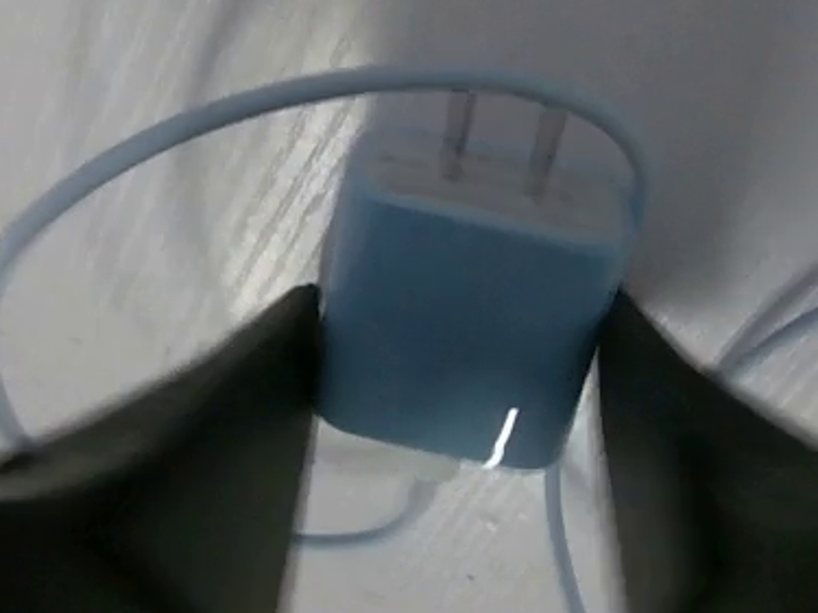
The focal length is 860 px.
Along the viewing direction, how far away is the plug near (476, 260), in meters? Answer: About 0.118 meters
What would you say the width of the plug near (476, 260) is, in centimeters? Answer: About 4.2 centimeters
